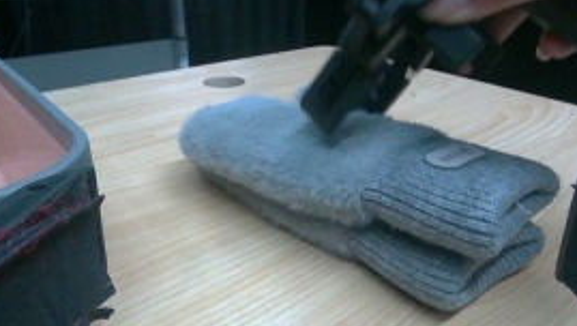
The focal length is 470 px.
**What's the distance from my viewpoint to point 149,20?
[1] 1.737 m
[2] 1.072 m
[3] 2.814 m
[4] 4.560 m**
1

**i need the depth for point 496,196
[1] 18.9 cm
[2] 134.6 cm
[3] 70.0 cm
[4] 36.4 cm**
1

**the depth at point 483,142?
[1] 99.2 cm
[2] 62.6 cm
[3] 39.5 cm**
3

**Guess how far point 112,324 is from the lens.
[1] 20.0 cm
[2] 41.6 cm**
1

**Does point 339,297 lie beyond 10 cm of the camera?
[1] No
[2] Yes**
2

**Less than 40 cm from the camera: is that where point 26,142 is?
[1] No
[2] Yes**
2

